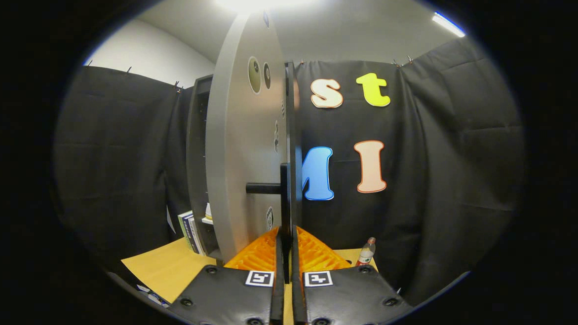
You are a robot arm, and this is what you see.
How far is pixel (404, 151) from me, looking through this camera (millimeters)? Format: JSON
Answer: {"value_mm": 687}
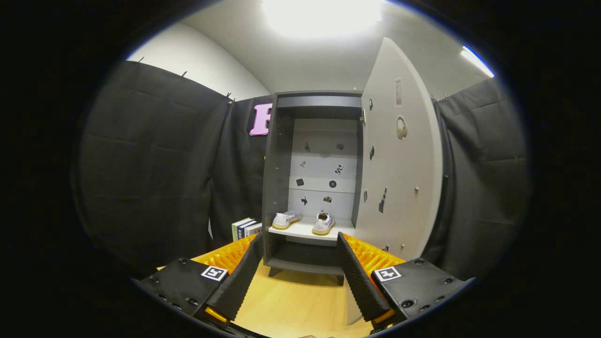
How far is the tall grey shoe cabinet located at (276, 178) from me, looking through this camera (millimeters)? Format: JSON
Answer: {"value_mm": 615}
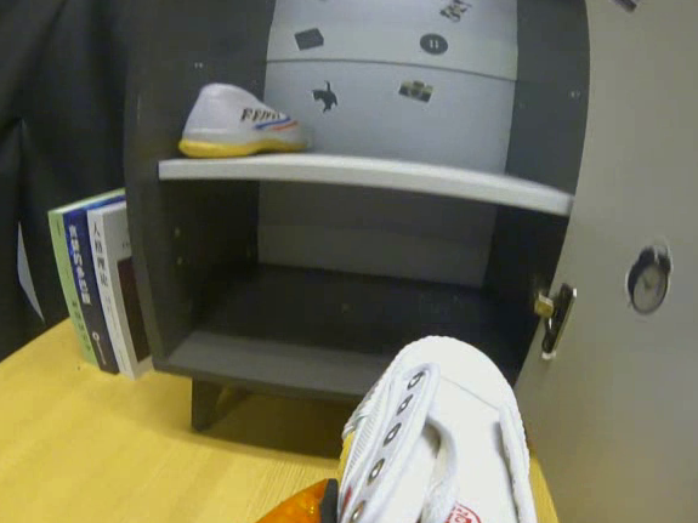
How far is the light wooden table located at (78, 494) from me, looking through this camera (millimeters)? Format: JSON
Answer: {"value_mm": 259}
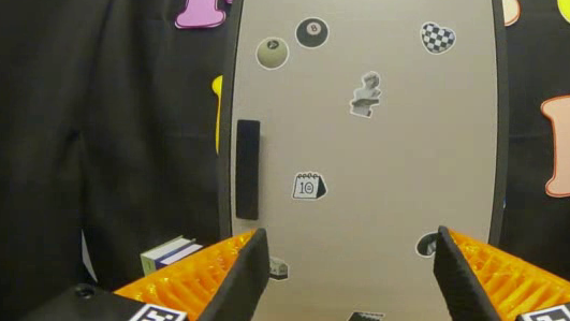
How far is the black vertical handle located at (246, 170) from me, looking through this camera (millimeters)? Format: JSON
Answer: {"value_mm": 463}
